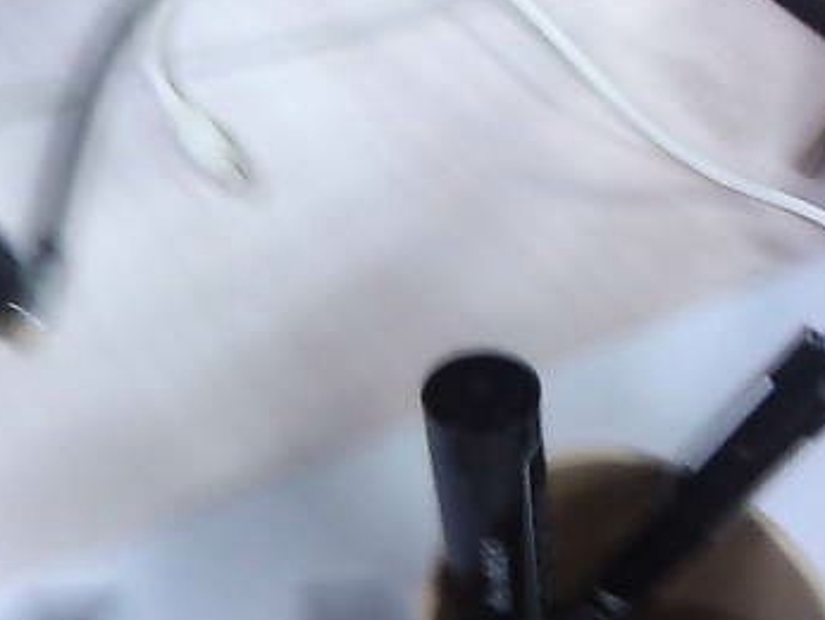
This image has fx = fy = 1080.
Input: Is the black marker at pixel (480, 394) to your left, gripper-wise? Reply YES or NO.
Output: NO
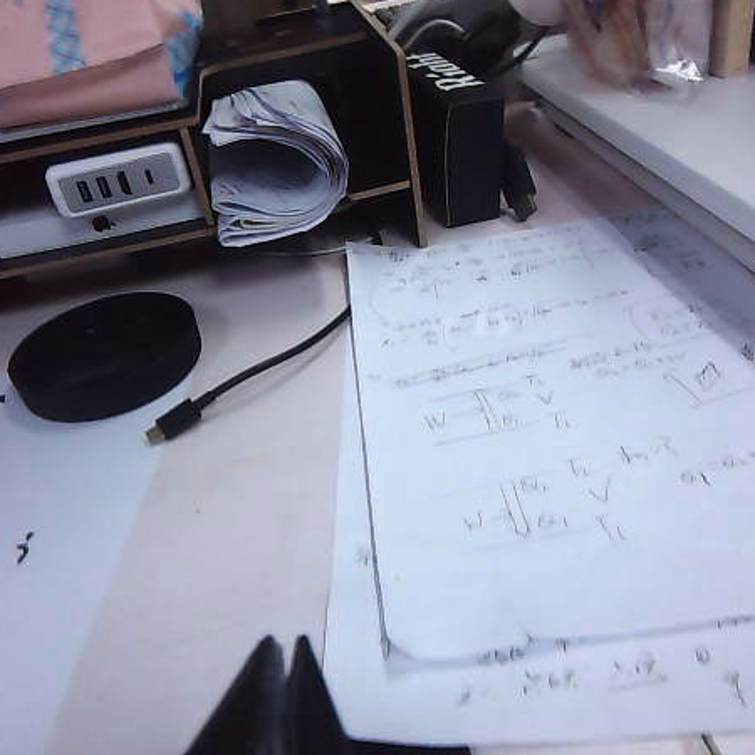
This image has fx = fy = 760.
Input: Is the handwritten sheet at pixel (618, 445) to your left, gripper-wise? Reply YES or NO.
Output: NO
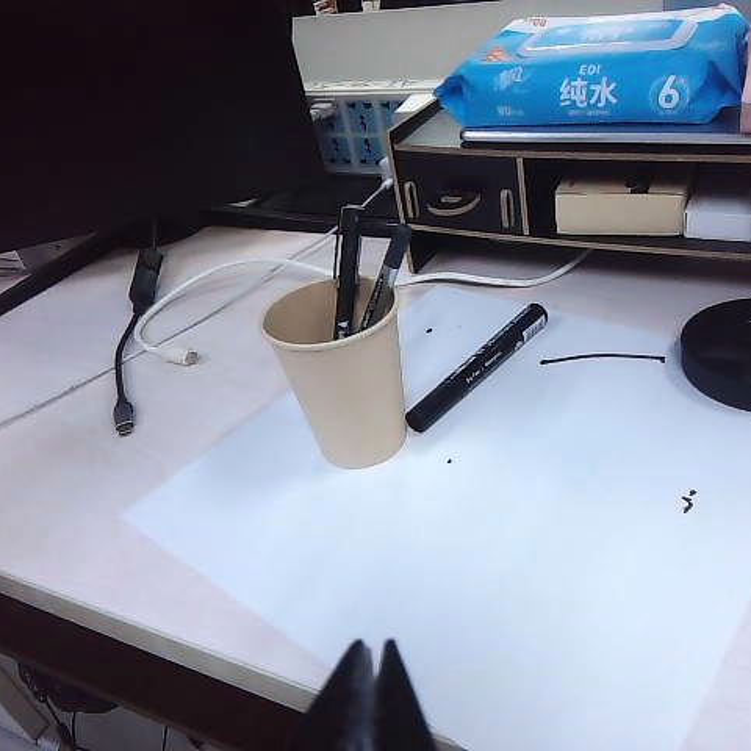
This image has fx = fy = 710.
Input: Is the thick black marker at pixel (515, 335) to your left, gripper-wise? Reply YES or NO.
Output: NO
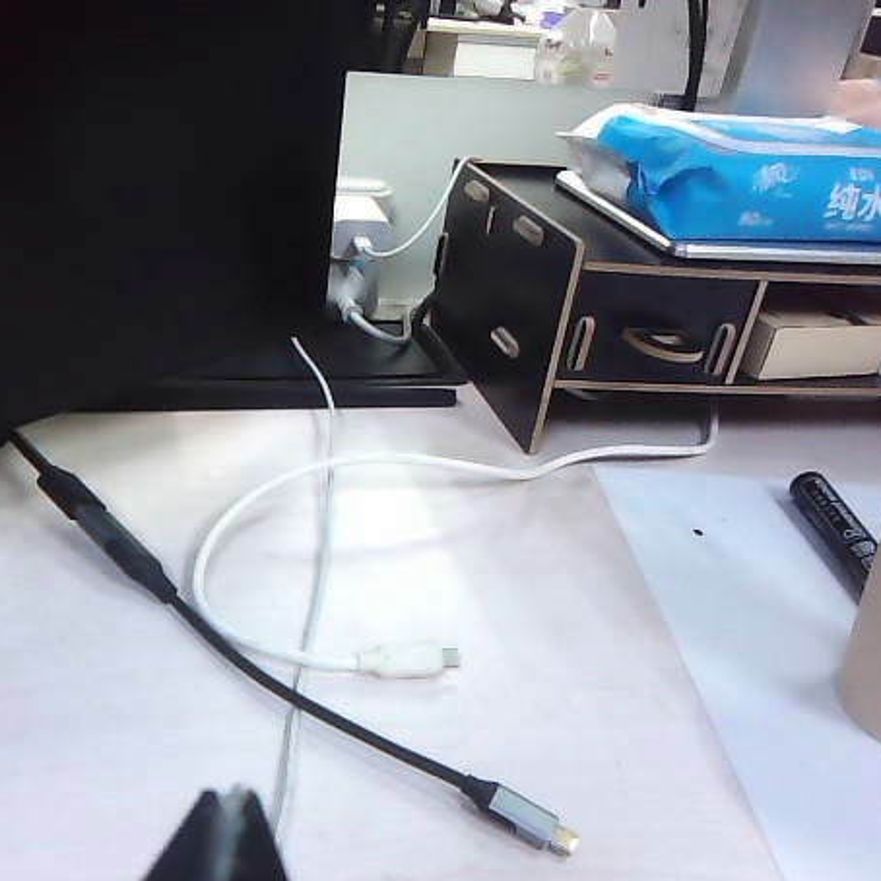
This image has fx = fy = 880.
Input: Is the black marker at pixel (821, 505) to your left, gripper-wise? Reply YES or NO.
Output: NO
